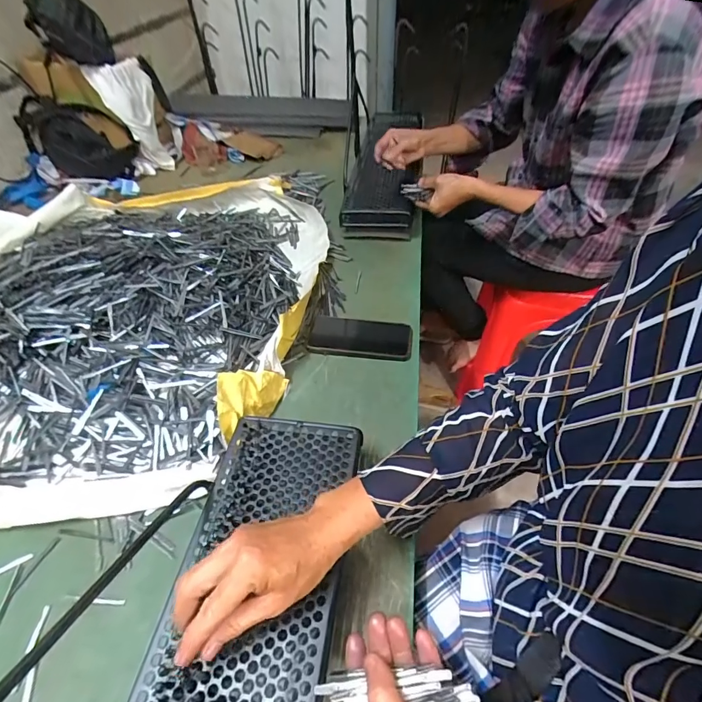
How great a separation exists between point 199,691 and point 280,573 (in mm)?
115

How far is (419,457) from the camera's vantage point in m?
0.365

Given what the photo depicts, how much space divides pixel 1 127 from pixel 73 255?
2.484 ft

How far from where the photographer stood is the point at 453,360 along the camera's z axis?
4.053 feet

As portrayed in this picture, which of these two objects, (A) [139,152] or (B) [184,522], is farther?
(A) [139,152]

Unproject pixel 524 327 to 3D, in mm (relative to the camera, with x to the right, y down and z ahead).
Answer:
(445, -60, 1033)

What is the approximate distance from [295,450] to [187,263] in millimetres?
456

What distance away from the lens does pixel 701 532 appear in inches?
8.32

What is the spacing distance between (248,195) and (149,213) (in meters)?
0.231

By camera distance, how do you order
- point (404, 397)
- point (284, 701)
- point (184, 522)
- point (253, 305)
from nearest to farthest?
point (284, 701), point (184, 522), point (404, 397), point (253, 305)

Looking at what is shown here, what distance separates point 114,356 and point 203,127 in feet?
3.134

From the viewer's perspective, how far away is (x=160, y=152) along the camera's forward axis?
3.816ft

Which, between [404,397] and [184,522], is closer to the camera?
[184,522]

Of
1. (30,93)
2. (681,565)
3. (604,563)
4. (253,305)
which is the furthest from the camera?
(30,93)

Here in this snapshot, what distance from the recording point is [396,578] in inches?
16.36

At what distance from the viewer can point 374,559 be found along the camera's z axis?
43.2 cm

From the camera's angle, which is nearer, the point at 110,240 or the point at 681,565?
the point at 681,565

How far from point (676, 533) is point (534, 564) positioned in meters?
0.192

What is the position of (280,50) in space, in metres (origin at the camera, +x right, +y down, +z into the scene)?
(-0.353, -1.496, 2.006)

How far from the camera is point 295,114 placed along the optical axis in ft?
4.426

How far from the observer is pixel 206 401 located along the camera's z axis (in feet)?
1.803

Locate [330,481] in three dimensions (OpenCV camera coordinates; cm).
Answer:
(-2.2, 13.8, 42.6)

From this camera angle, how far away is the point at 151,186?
116.4 cm
